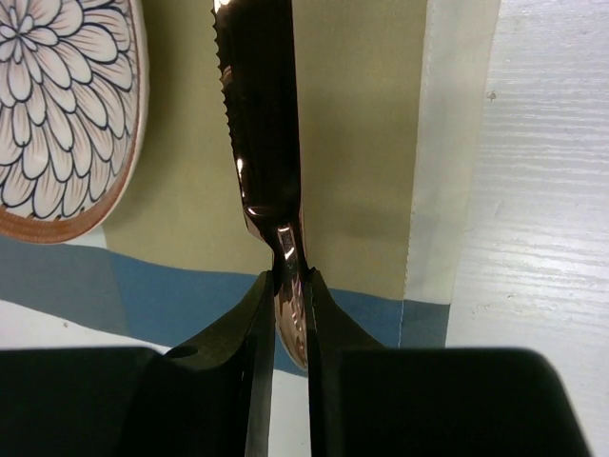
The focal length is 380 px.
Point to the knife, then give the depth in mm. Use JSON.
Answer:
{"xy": [263, 125], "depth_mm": 98}

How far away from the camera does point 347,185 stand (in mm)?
162

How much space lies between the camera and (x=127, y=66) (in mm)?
165

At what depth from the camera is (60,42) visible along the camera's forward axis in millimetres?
180

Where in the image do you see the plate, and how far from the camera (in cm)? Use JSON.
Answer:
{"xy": [67, 114], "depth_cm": 19.6}

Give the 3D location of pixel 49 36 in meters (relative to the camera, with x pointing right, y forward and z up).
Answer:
(-0.124, 0.180, 0.094)

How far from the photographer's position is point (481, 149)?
5.52 inches

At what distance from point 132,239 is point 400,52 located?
6.84 inches

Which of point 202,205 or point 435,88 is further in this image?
point 202,205

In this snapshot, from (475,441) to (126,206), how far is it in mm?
217

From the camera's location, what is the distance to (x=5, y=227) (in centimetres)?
21.0

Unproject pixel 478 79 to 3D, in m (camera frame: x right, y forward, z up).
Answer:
(0.061, 0.132, 0.054)

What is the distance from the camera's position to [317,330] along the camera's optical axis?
8.6 cm

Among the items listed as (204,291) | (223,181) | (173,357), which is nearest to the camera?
(173,357)

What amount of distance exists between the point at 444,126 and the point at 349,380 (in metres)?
0.130

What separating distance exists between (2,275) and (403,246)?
0.305 metres

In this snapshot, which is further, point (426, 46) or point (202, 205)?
point (202, 205)

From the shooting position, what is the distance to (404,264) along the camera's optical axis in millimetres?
168

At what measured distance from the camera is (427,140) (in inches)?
5.70
